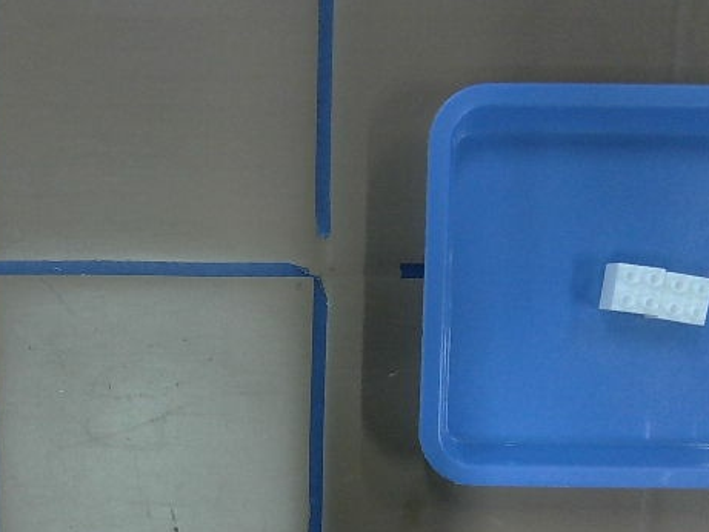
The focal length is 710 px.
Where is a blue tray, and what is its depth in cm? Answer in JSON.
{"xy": [562, 182], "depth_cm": 49.4}
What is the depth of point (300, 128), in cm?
49.7
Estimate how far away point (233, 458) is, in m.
0.52
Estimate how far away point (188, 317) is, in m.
0.51
